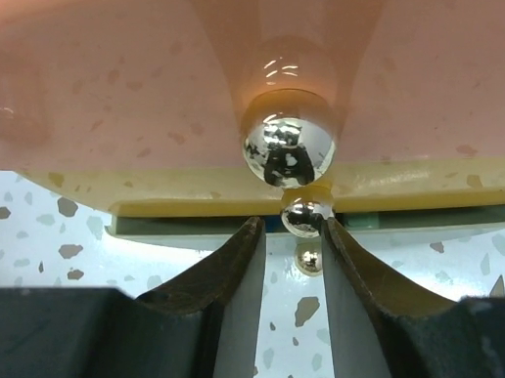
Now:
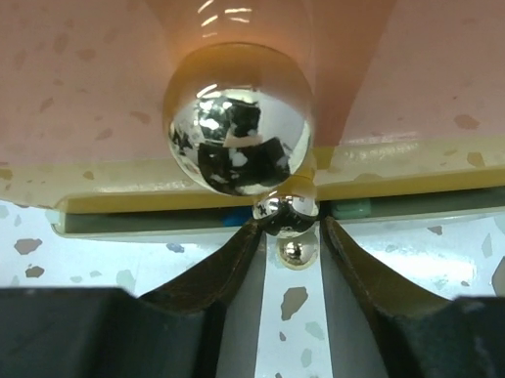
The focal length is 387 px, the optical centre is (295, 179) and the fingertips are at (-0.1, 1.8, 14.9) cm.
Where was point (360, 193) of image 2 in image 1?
[371, 207]
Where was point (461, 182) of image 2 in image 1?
[459, 200]
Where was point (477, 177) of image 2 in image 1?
[473, 196]
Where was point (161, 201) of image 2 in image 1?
[197, 209]
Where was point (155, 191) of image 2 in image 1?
[191, 200]
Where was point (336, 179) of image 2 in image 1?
[351, 193]
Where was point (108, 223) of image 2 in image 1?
[152, 227]
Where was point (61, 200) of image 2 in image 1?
[113, 204]
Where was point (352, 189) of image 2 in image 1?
[364, 203]
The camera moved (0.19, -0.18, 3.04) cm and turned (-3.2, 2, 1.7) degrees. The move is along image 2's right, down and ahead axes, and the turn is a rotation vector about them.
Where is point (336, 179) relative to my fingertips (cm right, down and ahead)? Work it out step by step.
Same point in image 1: (351, 193)
Lens distortion: small
Without the rotation = (351, 193) rotated by (3.2, -2, -1.7) degrees = (337, 170)
Shift in y = 170 - 179 = -9 px, too small to triangulate
Estimated depth ≈ 14.3 cm
Right of the camera = (x - centre x) × depth / focal length = (336 - 295) × 14.3 / 387 = 1.5 cm
Down from the camera = (y - centre y) × depth / focal length = (179 - 179) × 14.3 / 387 = 0.0 cm
Offset = (right, down, depth) - fingertips = (1.5, 0.0, 14.3) - (-0.1, 1.8, 14.9) = (1.6, -1.8, -0.6) cm
Would the fingertips close on that exact spot? maybe
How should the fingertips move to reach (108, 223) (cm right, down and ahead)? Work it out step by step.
Same point in image 1: (152, 227)
Lens distortion: small
Without the rotation = (152, 227) rotated by (3.2, -2, -1.7) degrees = (138, 210)
Shift in x = 138 - 108 = 30 px
Pixels from centre = 138 - 295 = -157 px
Depth = (focal length × move right - pixels from centre × move ahead) / shift = (387 × 0.19 - (-157) × 3.04) / 30 = (73.53 - (-477.28)) / 30 = 550.81 / 30 = 18.4 cm
Right of the camera ≈ -9.0 cm
Down from the camera ≈ 2.1 cm
Offset = (right, down, depth) - fingertips = (-9.0, 2.1, 18.4) - (-0.1, 1.8, 14.9) = (-8.9, 0.3, 3.5) cm
Would the fingertips close on that exact spot? no
